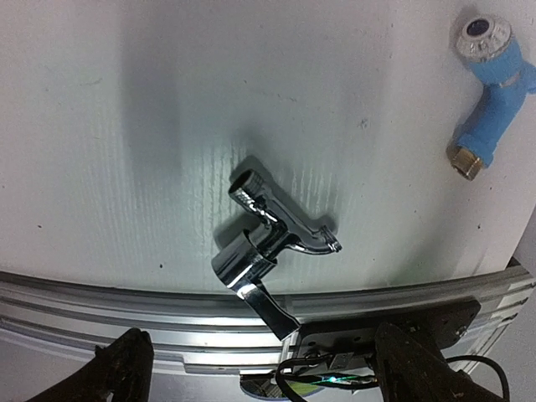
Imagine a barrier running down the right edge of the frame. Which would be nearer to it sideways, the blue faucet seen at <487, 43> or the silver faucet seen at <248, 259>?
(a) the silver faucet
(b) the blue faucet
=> b
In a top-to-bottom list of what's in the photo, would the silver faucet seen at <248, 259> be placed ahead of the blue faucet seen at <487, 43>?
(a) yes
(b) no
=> b
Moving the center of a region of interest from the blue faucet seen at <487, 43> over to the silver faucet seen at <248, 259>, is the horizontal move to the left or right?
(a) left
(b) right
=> a
